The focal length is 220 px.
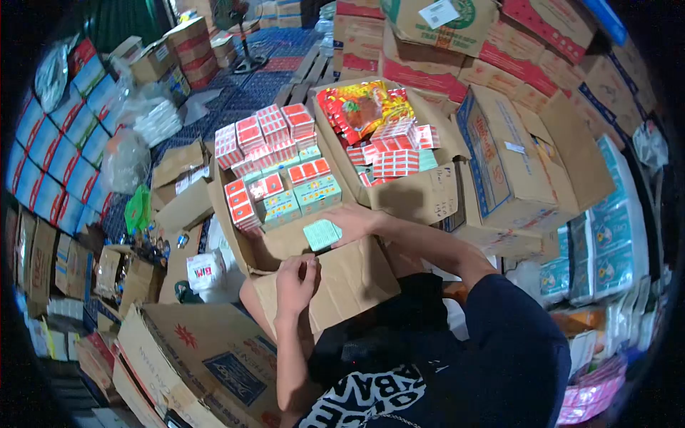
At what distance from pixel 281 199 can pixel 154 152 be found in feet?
5.077

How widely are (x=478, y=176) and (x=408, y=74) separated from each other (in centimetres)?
46.5

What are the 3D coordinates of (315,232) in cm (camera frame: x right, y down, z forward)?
(-7.1, 4.5, 54.5)

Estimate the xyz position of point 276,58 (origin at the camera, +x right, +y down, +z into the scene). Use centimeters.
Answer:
(-71.7, -164.7, 180.7)

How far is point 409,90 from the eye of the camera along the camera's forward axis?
2.340 feet

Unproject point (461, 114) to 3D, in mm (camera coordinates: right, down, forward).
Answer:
(498, -424, 766)

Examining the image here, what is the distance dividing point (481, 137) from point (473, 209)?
0.257 metres

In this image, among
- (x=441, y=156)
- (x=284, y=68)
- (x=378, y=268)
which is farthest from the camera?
(x=284, y=68)

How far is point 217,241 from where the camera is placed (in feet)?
3.137

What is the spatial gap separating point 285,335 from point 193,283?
2.377 feet

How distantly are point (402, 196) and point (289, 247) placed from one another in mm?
377

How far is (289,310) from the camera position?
0.390 meters

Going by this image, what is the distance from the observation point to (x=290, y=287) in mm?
417

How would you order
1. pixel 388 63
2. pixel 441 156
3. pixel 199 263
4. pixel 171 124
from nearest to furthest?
pixel 441 156 → pixel 388 63 → pixel 199 263 → pixel 171 124

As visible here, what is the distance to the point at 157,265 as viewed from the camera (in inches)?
32.17

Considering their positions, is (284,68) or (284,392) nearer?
(284,392)

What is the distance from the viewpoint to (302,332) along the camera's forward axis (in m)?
0.447

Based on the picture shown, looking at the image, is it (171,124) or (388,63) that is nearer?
(388,63)

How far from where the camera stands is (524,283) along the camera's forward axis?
91.8cm

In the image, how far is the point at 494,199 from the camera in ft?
1.793

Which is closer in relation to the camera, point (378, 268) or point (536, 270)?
point (378, 268)

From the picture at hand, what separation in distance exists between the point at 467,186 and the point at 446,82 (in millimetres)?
456

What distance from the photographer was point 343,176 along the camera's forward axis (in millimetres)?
613
